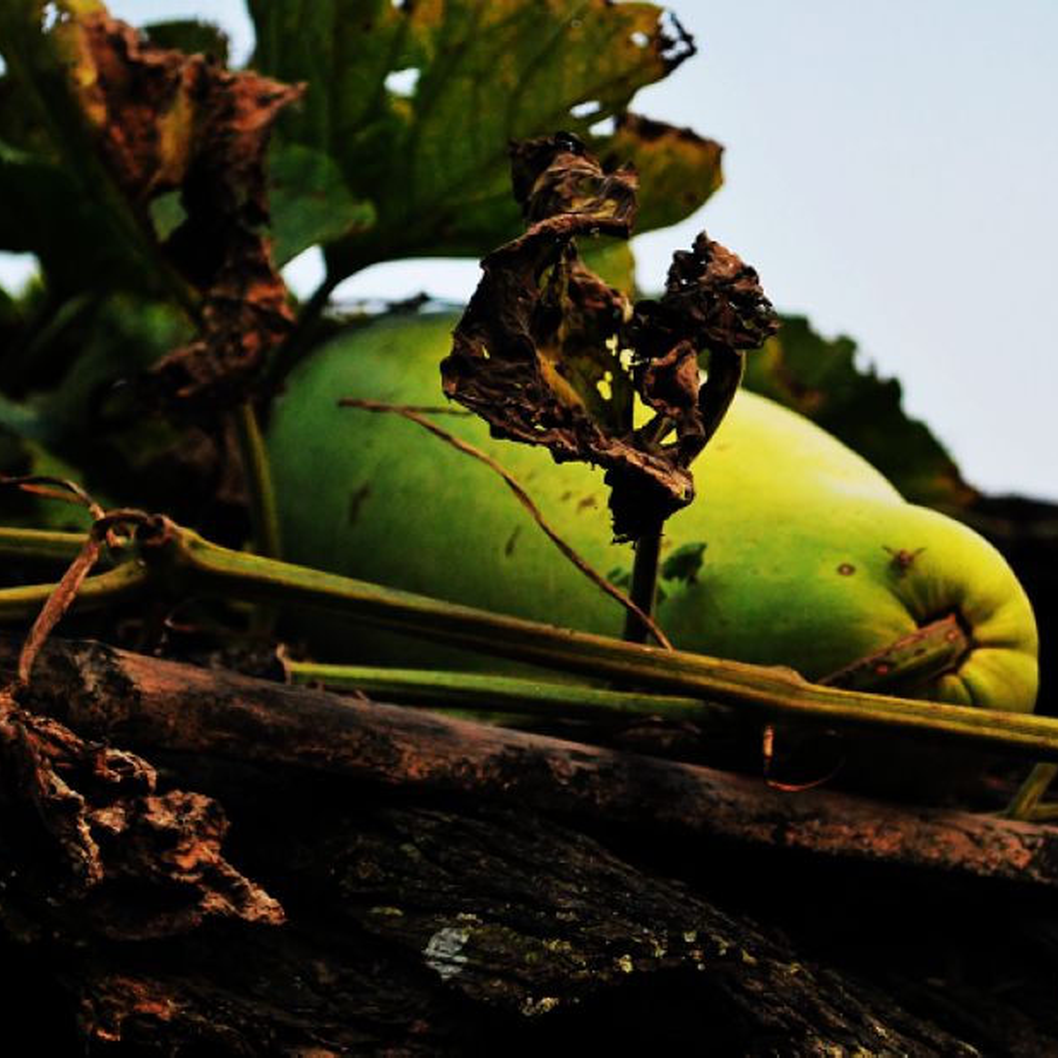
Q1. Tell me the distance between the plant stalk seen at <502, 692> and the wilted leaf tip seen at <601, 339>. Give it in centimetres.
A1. ~14 cm

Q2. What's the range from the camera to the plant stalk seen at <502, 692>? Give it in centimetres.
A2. ~88 cm

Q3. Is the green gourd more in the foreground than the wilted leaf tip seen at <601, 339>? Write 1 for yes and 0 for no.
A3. 0

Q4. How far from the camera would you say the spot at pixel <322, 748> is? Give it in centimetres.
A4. ~82 cm

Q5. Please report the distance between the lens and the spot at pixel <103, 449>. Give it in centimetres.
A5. ~117 cm

